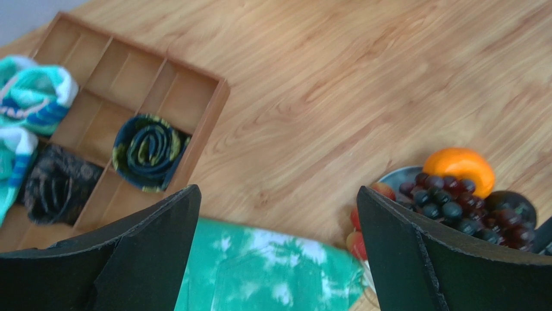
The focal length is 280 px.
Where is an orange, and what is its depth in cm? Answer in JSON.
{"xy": [459, 162], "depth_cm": 34.5}
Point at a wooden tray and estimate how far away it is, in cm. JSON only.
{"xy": [133, 81], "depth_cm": 42.5}
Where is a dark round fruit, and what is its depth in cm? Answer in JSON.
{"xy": [434, 180], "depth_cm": 33.2}
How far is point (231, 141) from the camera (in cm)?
41.8
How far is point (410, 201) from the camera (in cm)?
34.5
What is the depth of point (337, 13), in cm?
46.6
